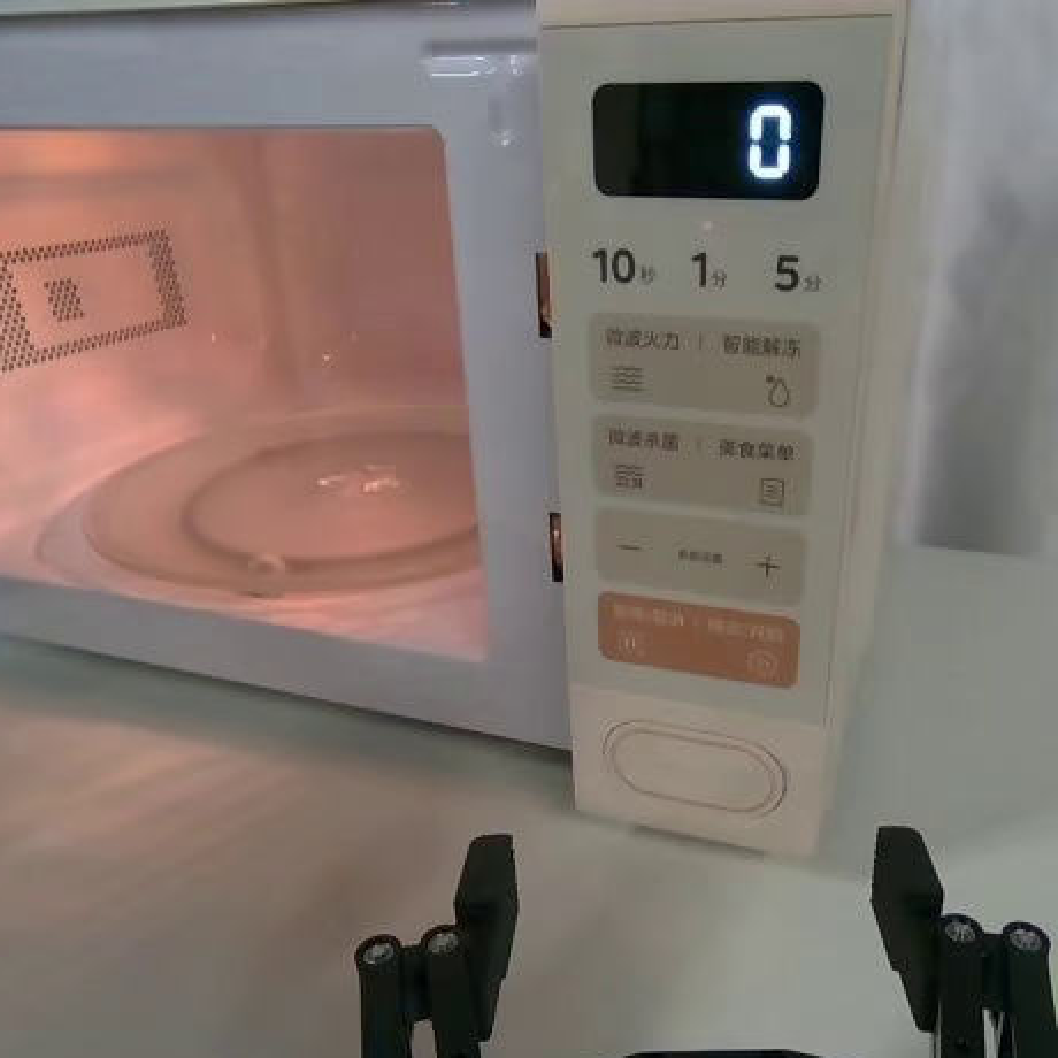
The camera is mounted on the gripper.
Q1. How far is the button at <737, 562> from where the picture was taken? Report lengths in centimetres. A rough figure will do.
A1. 24

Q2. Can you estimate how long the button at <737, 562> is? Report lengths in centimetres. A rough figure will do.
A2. 6

